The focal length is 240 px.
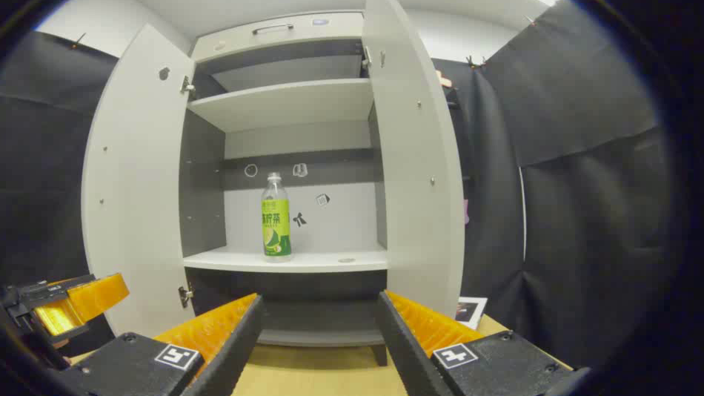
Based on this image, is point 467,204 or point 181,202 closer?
point 181,202

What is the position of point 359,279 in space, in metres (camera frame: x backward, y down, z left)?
(-0.736, 0.302, -0.032)

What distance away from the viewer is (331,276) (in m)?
0.734

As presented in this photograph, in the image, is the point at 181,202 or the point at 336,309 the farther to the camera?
the point at 336,309

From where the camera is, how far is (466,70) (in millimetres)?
1018

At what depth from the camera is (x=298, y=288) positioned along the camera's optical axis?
0.731 m

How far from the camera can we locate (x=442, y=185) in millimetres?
225

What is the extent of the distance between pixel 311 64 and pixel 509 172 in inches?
38.95

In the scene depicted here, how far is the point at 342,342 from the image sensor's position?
1.563 ft

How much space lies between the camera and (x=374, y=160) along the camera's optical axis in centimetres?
70.8

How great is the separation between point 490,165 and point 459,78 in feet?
1.739

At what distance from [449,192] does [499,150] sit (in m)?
1.011

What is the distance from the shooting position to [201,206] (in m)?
0.554

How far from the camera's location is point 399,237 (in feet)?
1.250

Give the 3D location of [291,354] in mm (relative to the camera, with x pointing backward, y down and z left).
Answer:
(-532, 518, 154)

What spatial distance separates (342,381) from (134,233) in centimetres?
60.4

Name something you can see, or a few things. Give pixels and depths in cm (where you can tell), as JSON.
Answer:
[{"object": "bottle", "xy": [276, 218], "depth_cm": 49.7}, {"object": "cabinet", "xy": [284, 43], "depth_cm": 47.2}, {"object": "desk", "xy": [330, 391]}]

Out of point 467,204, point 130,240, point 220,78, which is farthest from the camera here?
point 467,204
